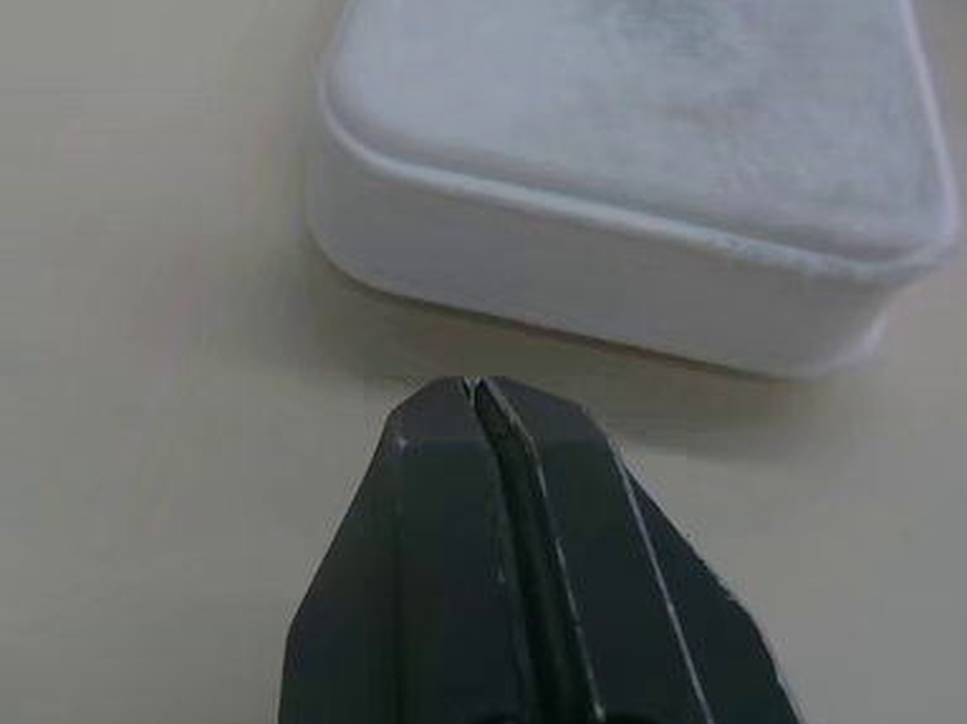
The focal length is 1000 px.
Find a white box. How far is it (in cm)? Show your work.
Position in the image: (640, 61)
Opposite edges: (329, 52), (922, 52)
Size in the image = 922 − 329 = 593 px
Physical size ≈ 7.7 cm
Distance = focal length × physical size ÷ size in the image = 1000 × 7.7 ÷ 593 = 13.0 cm
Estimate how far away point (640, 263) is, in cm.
11.5
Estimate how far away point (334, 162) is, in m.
0.12
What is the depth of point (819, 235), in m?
0.11
